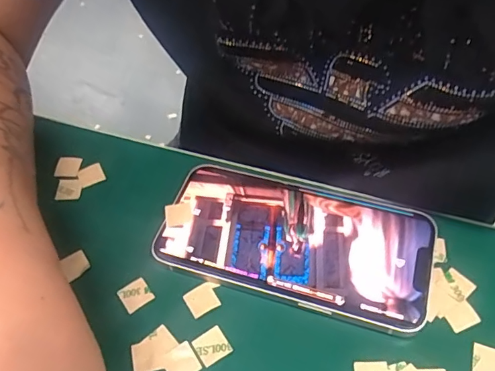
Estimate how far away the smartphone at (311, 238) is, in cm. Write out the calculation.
Edge pixels: (164, 208), (429, 283)
Physical span across the view ≈ 15.2 cm
Apparent span = √((429 − 164)² + (283 − 208)²) = 275 px
Focal length ≈ 460 px
Distance from the camera = focal length × physical span / apparent span = 460 × 15.2 / 275 = 25.4 cm
